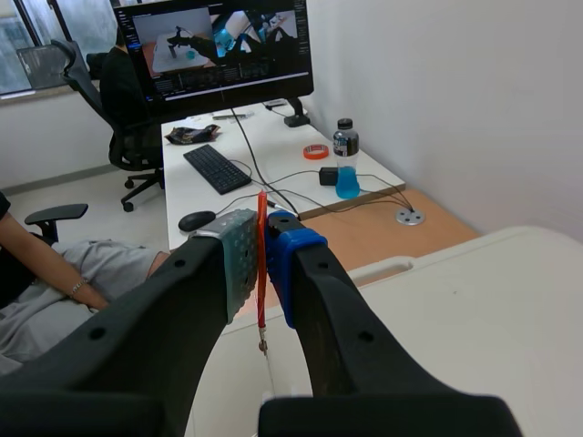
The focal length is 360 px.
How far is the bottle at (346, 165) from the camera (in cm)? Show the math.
Actual size ≈ 22.5 cm
Endpoints: (346, 118), (346, 198)
Size in pixels = 198 − 118 = 80 px
Depth = focal length × actual size / size in pixels = 360 × 22.5 / 80 = 101.2 cm
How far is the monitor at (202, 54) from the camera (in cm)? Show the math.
Actual size ≈ 58.8 cm
Endpoints: (134, 65), (308, 39)
Size in pixels = √((308 − 134)² + (65 − 39)²) = 176 px
Depth = focal length × actual size / size in pixels = 360 × 58.8 / 176 = 120.3 cm
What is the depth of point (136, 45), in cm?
111.4
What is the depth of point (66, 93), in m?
2.62
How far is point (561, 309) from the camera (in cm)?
39.7
